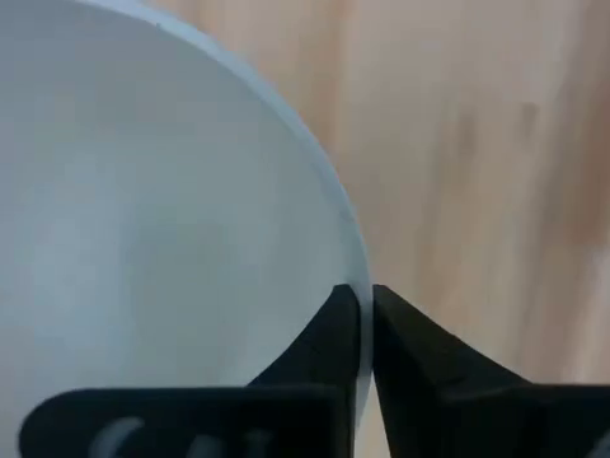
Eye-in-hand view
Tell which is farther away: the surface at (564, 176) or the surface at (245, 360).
surface at (564, 176)

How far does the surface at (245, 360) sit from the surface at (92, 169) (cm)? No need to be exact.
8

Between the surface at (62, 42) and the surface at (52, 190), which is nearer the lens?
surface at (62, 42)

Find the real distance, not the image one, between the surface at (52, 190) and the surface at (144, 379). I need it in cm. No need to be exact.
7

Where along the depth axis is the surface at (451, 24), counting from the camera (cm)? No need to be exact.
16

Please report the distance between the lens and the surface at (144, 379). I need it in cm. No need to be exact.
14

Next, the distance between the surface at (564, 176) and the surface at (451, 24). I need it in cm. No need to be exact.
8

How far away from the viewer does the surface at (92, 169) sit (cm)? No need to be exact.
13

